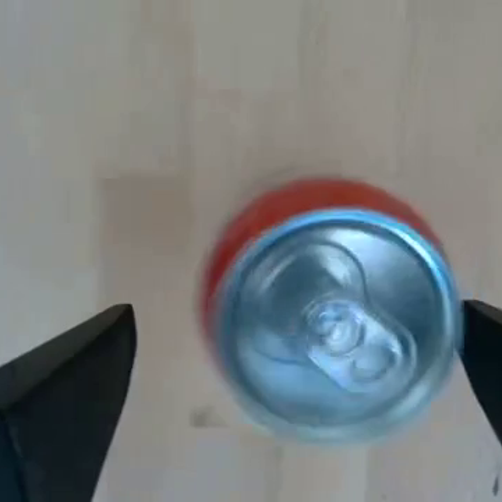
(1) What tool-frame translation puts the tip on the can?
Solution: Right 0.7cm, up 0.7cm and back 0.5cm.
